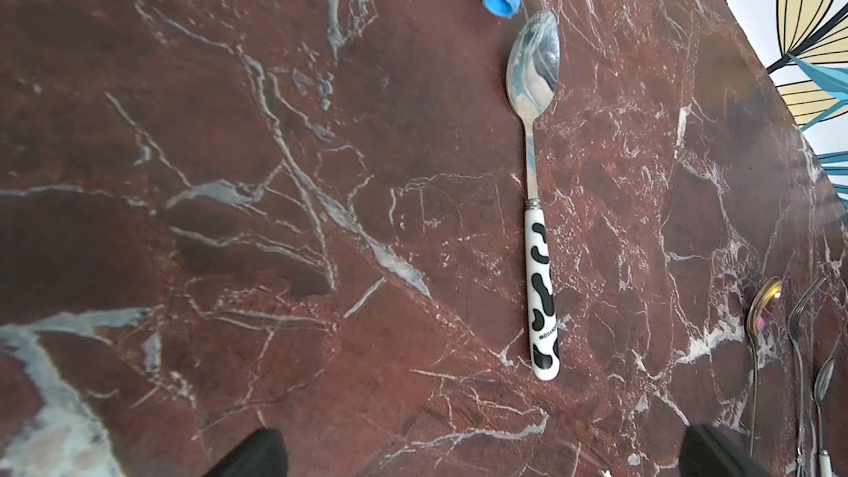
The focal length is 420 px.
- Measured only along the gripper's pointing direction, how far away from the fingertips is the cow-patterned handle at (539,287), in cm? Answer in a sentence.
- Projected onto the approach axis, the distance from the fingertips to the cow-patterned handle at (539,287) comes to 11.3 centimetres.
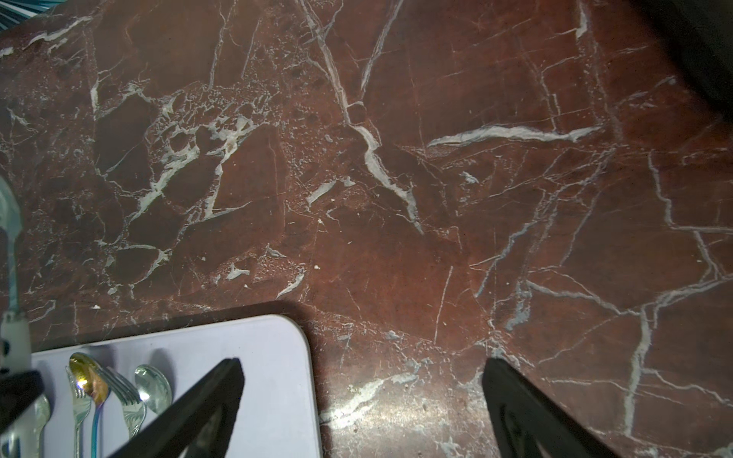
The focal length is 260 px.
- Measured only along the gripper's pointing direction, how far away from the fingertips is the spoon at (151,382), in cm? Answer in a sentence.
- Projected onto the approach axis, the distance from the fingertips to the spoon at (151,382) comes to 8.8 centimetres.
